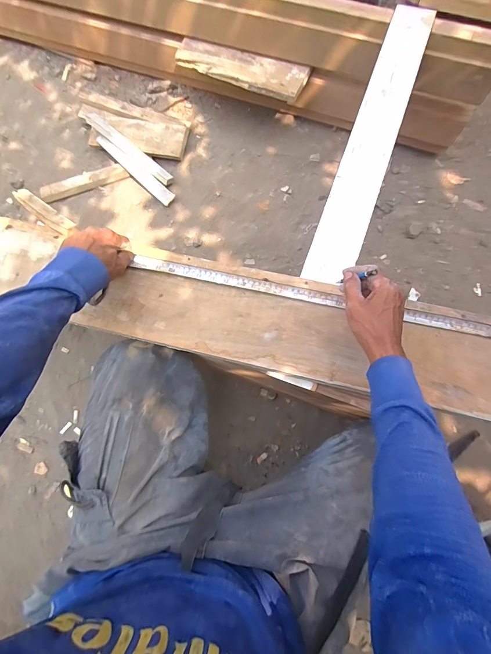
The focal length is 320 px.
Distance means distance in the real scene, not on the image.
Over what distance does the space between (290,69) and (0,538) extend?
1329 millimetres

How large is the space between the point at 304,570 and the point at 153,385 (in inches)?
14.04

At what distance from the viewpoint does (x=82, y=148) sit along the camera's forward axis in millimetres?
988

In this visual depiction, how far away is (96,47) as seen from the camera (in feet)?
3.226

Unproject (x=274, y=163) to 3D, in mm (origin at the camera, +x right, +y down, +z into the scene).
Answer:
(89, -499, 986)

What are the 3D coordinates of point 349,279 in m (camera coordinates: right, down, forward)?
(0.154, -0.070, 0.481)

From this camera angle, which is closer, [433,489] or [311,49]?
[433,489]

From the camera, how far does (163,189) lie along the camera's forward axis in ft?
3.085

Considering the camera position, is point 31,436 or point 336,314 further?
point 31,436

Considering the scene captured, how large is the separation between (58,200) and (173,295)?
2.068ft

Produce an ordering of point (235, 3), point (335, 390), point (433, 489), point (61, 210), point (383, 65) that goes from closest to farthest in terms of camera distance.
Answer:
point (433, 489)
point (335, 390)
point (383, 65)
point (235, 3)
point (61, 210)

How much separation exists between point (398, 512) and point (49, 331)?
1.468 feet

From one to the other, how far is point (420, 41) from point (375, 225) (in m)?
0.393

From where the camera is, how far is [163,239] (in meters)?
0.932

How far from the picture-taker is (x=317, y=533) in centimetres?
47.8

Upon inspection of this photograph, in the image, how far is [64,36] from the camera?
990 mm

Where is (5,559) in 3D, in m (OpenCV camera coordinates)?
(-0.533, 0.516, 0.720)

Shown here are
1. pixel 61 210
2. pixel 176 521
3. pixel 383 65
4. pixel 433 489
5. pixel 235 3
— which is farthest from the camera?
pixel 61 210

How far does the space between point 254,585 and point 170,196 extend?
92.1 cm

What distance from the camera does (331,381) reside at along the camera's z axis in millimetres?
535

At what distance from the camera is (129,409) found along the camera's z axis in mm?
535

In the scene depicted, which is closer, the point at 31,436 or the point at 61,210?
the point at 31,436

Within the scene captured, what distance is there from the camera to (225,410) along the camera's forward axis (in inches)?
32.31
